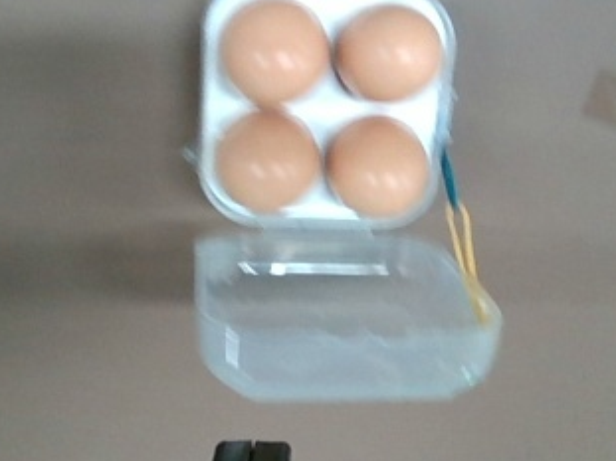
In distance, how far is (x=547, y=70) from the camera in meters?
0.357

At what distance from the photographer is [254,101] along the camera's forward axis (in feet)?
0.986

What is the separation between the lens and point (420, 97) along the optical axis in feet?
1.010

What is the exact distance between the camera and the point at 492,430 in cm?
42.9

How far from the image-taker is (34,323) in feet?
1.204

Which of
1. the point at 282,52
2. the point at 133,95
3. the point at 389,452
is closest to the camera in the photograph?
the point at 282,52

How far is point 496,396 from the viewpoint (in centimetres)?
42.1

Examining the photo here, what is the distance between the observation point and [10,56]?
0.321 meters

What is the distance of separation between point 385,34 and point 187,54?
0.303ft

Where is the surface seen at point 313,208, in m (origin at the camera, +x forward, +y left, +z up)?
(0.320, -0.002, 0.009)

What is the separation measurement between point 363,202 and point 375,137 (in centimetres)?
2.7

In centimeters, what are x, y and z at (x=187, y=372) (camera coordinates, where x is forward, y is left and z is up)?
(38.9, 6.1, -7.1)

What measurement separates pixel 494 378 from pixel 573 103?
0.152m

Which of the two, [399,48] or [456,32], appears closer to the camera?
[399,48]

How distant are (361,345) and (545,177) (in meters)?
0.178

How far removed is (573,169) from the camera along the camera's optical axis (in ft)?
1.241

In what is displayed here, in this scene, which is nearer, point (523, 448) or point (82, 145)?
point (82, 145)

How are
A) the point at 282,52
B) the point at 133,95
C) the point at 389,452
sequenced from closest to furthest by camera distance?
the point at 282,52 → the point at 133,95 → the point at 389,452

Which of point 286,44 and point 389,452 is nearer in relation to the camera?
point 286,44

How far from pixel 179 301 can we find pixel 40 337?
0.225 ft

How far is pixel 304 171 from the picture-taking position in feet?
0.998

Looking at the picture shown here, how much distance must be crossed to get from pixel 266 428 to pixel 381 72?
0.207 metres

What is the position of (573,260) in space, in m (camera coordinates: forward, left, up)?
(0.397, -0.137, -0.015)
